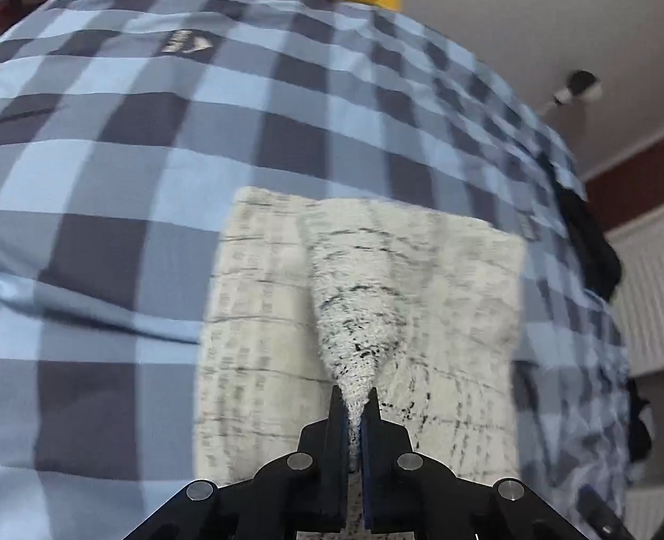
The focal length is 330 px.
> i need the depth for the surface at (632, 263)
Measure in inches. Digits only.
52.9
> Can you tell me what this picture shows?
A black gripper is pinching and lifting a cream cloth with dark markings that lies on a blue checked fabric surface.
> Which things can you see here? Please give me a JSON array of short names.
["black gripper", "cream cloth with dark markings", "blue checked fabric"]
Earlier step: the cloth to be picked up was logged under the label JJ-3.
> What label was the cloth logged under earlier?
The cloth was logged under the label JJ-3.
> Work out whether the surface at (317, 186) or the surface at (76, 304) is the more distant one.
surface at (317, 186)
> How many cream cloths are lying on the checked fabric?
There is one cream cloth.
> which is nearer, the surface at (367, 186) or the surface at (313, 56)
surface at (367, 186)
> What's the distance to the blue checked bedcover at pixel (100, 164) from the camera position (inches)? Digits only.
8.4
